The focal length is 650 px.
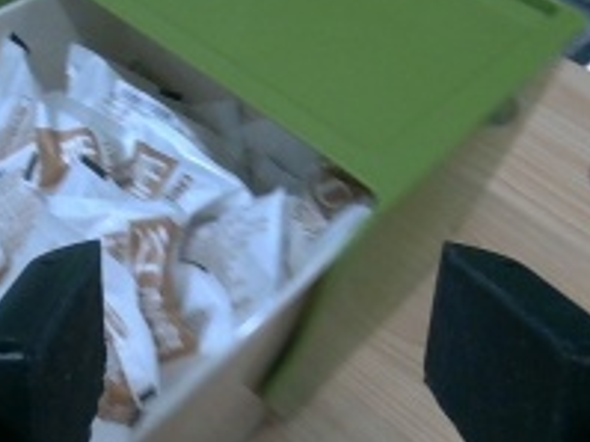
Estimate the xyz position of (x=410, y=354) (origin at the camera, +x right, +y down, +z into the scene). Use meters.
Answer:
(0.049, 0.058, 0.283)

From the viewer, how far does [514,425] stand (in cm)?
8.4

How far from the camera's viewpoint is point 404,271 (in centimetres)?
25.6

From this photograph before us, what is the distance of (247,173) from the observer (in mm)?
236

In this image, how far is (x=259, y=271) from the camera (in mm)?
187

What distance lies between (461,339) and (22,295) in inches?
2.43

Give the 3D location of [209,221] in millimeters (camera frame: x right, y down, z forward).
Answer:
(-29, 0, 210)

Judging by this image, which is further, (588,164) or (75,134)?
(588,164)

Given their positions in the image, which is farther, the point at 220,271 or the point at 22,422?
the point at 220,271

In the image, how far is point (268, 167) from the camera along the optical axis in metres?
0.231

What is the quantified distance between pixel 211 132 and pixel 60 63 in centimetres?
5.9

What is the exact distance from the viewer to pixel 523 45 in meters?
0.217

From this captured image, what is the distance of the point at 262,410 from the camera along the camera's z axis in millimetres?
232

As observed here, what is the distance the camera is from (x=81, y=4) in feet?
0.719

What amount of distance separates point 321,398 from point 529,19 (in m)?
0.156

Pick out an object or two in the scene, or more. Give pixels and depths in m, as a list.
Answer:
- lid [300,28]: 0.202 m
- packets [81,206]: 0.185 m

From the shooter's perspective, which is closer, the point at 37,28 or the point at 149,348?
the point at 149,348

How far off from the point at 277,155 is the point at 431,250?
9.2cm
